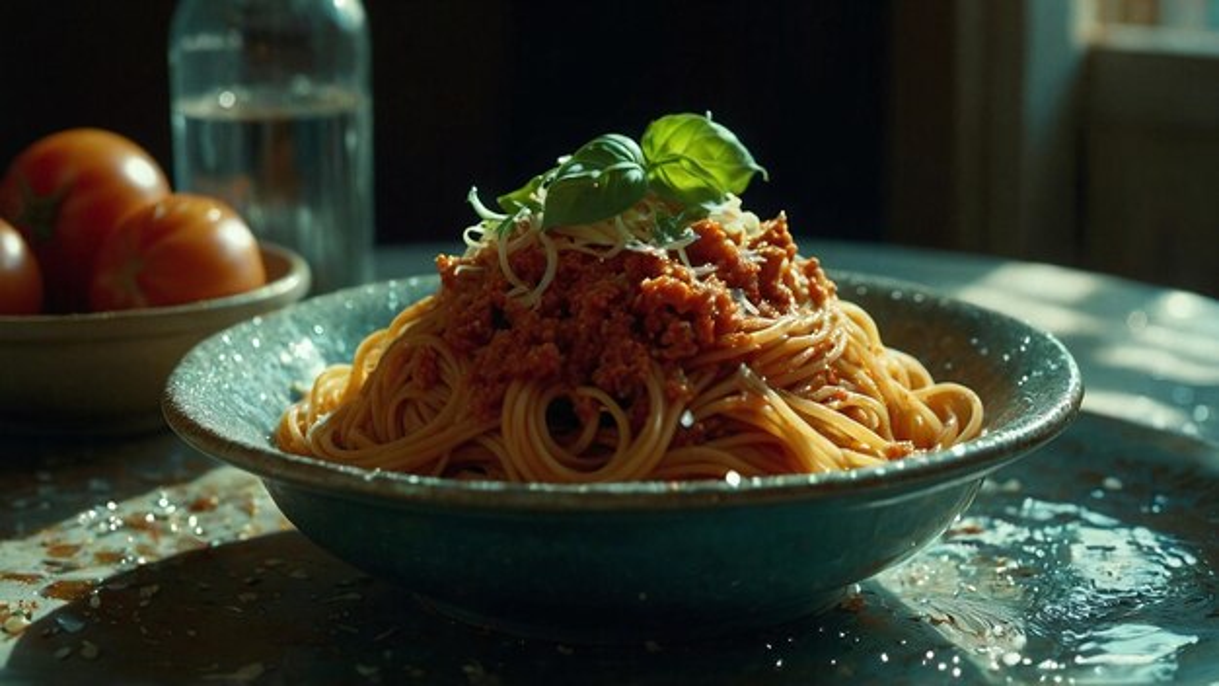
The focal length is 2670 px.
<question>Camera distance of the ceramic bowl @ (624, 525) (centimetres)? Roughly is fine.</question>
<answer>Approximately 67 centimetres.</answer>
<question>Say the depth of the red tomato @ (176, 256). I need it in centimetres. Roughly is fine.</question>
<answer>Approximately 96 centimetres.</answer>
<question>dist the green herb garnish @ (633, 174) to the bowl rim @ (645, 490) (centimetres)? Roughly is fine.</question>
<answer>Approximately 15 centimetres.</answer>
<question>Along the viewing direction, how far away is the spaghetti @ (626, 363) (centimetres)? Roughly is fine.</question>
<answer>Approximately 75 centimetres.</answer>
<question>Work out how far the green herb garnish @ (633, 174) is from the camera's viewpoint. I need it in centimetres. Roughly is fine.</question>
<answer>Approximately 78 centimetres.</answer>
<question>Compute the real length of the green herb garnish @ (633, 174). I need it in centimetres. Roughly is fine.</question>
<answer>Approximately 8 centimetres.</answer>
